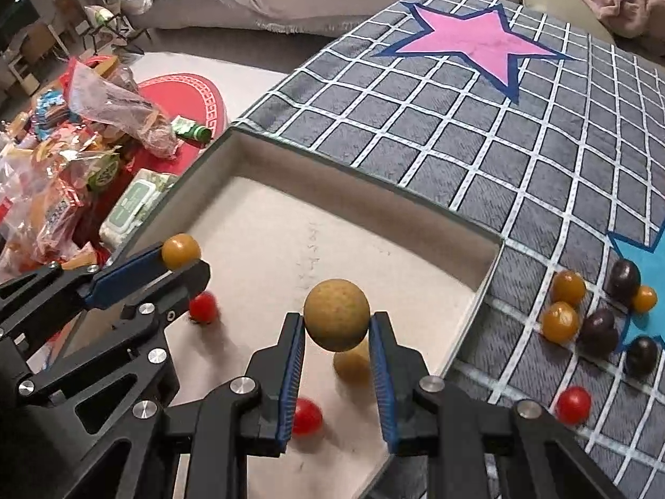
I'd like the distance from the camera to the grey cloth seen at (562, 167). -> 205 mm from the camera.
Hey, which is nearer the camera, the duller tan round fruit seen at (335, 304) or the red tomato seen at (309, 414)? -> The duller tan round fruit is nearer.
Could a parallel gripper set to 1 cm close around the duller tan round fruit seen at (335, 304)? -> no
